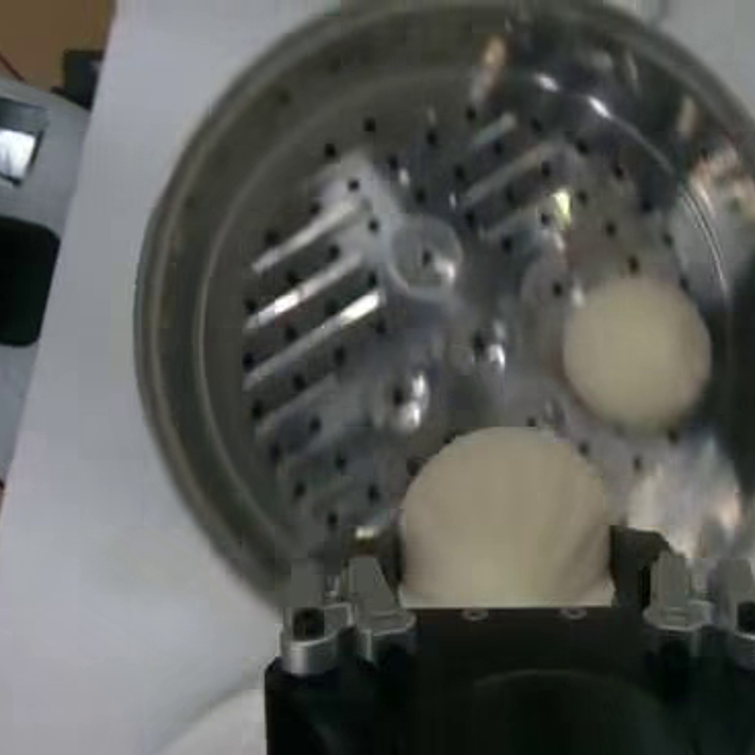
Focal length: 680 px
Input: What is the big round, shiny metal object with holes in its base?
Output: It looks like a metal steamer tray or basket.
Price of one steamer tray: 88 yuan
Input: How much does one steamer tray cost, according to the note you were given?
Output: One steamer tray costs 88 yuan.
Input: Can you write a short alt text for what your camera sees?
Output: A gripper with a pale bun between its jaws over a perforated metal steamer that holds another bun.
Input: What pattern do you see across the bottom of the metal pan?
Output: Small round dark holes
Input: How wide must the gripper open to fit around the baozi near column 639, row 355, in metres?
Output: 0.071 metres.
